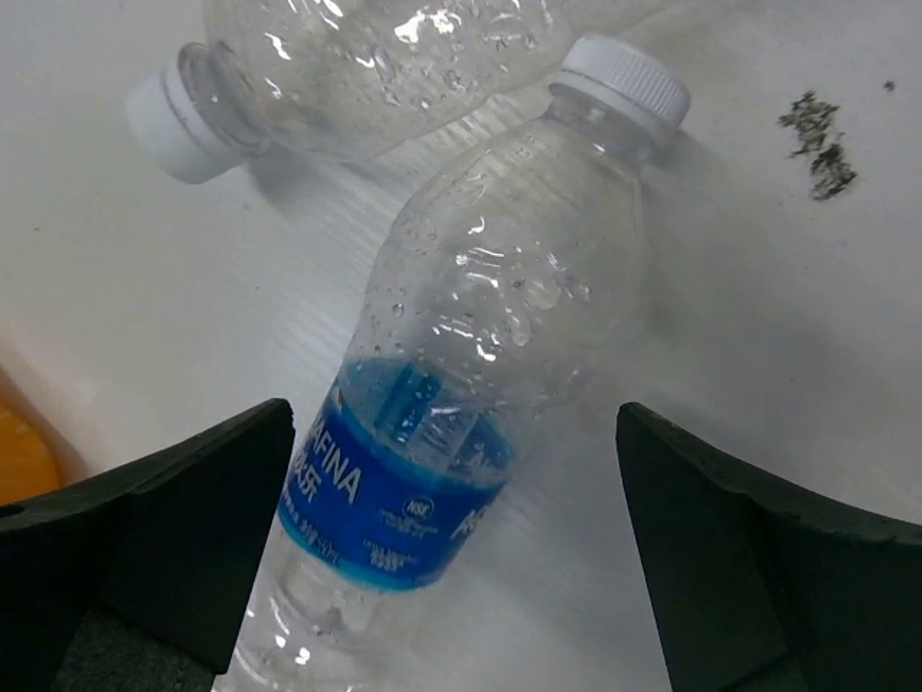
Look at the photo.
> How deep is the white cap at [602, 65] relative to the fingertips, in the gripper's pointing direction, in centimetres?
4.6
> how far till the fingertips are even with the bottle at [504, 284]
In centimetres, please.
2.1
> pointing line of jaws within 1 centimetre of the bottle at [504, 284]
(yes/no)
no
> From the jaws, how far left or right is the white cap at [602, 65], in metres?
right: 0.034
